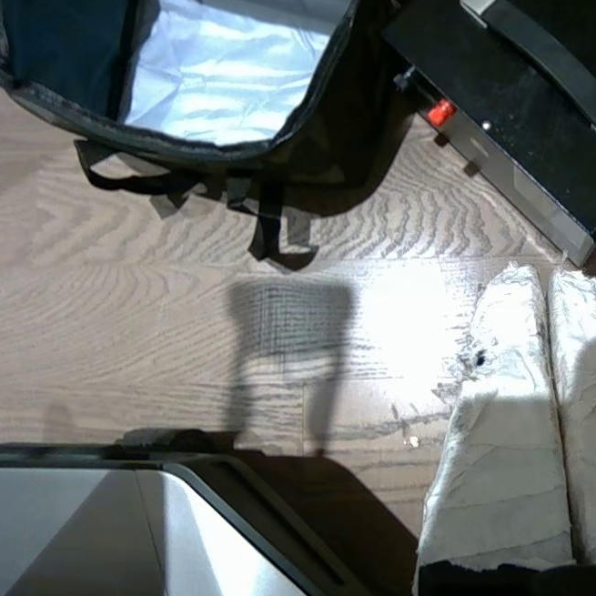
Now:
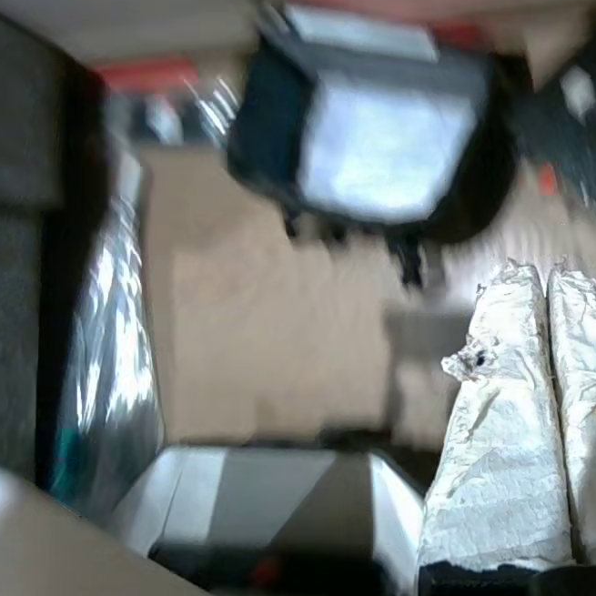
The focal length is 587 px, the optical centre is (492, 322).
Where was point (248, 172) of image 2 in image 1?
[22, 81]
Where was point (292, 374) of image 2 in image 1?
[99, 369]
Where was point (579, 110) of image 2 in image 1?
[478, 20]
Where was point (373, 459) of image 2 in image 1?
[169, 469]
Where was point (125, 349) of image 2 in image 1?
out of view
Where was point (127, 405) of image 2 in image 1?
out of view
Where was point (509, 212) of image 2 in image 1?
[392, 165]
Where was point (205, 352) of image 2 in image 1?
out of view
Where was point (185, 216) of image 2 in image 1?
out of view
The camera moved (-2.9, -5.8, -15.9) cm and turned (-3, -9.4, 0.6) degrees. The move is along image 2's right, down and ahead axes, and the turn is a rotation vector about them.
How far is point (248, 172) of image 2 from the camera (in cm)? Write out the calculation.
Same point in image 1: (22, 81)
Lens distortion: too large to triangulate
Depth ≈ 74.2 cm
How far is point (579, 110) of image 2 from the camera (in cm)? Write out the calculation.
Same point in image 1: (478, 20)
Lens distortion: small
With the camera's turn undone = (478, 20) rotated by (3, 9.4, -0.6) degrees = (572, -23)
Parallax in y = -23 - 110 = -133 px
Pixels from centre = -23 - 322 = -345 px
Depth = (focal length * move down - pixels from centre * move ahead) / parallax = (587 * (-5.8) - (-345) * (-15.9)) / (-133) = (-3404.6 - 5485.5) / (-133) = -8890.1 / (-133) = 66.8 cm
